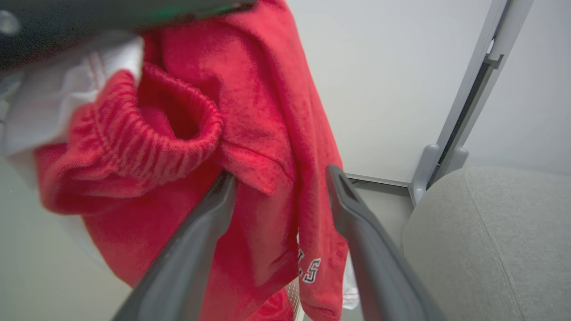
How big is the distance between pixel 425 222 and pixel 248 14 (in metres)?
0.48

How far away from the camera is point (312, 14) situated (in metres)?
0.55

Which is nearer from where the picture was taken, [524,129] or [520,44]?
[520,44]

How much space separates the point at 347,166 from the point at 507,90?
46.8 centimetres

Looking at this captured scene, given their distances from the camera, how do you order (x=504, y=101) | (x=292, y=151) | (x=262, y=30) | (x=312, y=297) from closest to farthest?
(x=262, y=30)
(x=292, y=151)
(x=312, y=297)
(x=504, y=101)

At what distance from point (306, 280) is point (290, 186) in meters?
0.06

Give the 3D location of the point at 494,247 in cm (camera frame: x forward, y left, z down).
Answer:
(26.5, -27.1, 11.3)

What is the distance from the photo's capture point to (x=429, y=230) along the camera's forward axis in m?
0.39

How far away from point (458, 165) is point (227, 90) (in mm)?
809

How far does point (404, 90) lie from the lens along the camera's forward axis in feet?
1.93

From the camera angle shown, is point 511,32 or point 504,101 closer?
point 511,32

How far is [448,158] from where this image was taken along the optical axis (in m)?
0.66

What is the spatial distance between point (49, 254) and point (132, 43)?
926 mm

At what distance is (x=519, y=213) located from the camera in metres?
0.29

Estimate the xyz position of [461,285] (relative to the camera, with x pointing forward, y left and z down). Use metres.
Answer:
(0.271, -0.231, 0.164)

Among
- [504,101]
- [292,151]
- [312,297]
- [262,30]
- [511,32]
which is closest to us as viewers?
[262,30]

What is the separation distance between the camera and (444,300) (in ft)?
0.95

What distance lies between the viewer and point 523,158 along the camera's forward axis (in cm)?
59.2

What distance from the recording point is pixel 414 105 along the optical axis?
1.982 ft

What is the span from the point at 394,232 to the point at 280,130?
73.2cm

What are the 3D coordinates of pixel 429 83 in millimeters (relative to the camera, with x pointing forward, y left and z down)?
(563, -385, -199)

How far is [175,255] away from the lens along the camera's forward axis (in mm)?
62

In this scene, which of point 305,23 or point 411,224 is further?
point 305,23
